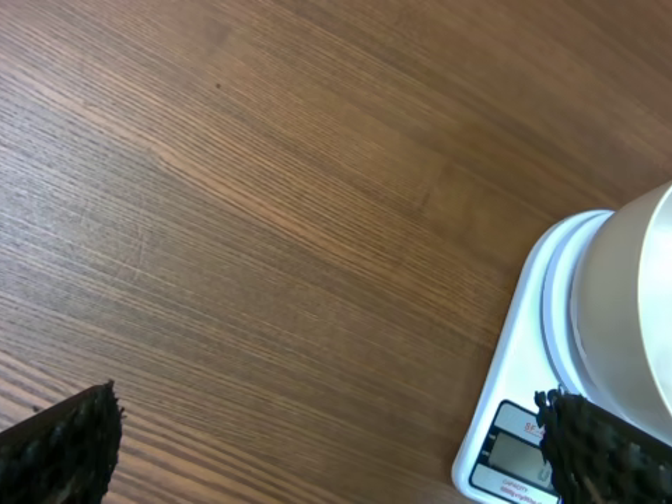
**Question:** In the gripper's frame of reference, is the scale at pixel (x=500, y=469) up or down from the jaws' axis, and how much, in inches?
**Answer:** Down by 6.5 inches.

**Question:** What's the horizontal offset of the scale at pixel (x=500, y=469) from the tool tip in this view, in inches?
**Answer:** Right by 3.8 inches.

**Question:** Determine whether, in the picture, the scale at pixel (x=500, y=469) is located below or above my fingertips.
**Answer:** Below.

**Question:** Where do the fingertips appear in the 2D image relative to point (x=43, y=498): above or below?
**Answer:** Above.

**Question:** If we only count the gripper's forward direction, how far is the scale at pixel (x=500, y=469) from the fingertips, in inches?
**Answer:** About 4.6 inches.

